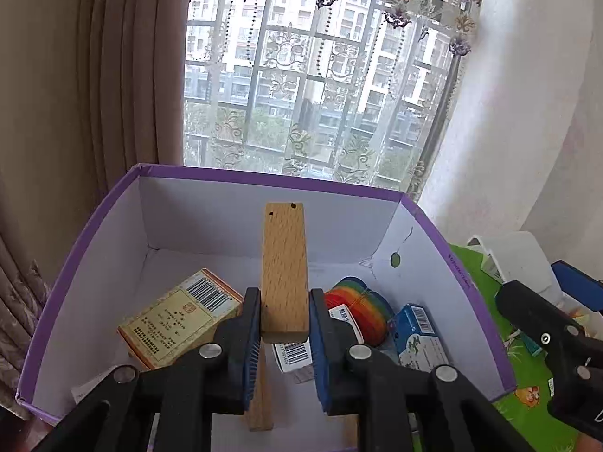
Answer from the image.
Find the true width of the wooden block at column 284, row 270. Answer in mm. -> 19 mm.
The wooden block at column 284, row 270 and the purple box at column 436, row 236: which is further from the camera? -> The purple box.
